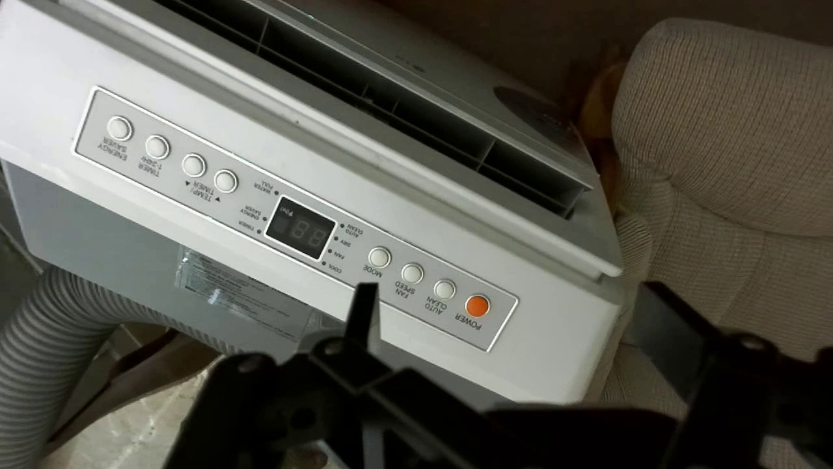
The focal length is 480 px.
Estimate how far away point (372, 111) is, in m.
0.38
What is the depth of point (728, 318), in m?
0.78
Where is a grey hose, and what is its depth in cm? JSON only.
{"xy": [40, 370], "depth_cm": 69.6}
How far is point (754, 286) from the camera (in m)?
0.75
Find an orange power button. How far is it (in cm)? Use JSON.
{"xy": [477, 307], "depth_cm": 33.7}
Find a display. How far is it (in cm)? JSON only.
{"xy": [302, 228], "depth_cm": 32.5}
